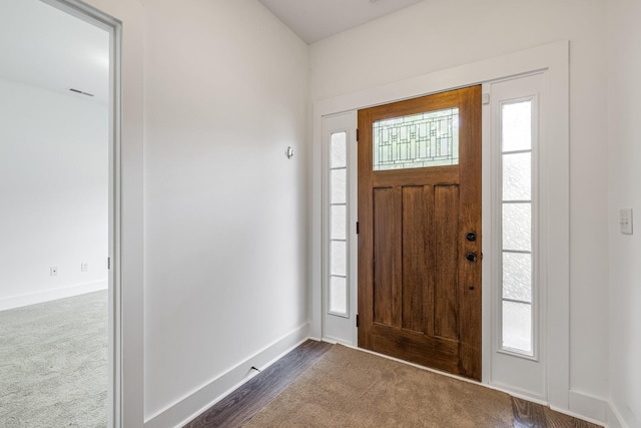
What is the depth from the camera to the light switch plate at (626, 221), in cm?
146.2
